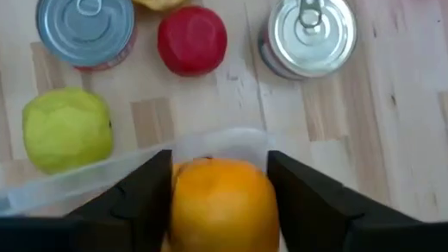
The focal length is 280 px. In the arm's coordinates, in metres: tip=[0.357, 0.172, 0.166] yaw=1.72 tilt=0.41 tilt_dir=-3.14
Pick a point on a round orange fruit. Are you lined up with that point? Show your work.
Round orange fruit: pixel (222, 210)
Spot straight below the gripper: (220, 161)
Offset right in the image ≈ -0.003 m
Offset up in the image ≈ -0.012 m
Image right, in the arm's axes = (cos(yaw), sin(yaw)) = (cos(1.72), sin(1.72)) = (-0.149, 0.989)
Image up, in the arm's axes = (-sin(yaw), cos(yaw)) = (-0.989, -0.149)
Move = offset right * image right + offset up * image up = -0.003 * (-0.149, 0.989) + (-0.012) * (-0.989, -0.149) = (0.012, -0.001) m
Goal = tip + move = (0.357, 0.172) + (0.012, -0.001) = (0.369, 0.171) m
Length of the move = sqrt(0.012^2 + (-0.001)^2) = 0.012 m
Lined up (within 0.02 m)? 0.012 < 0.02, so yes
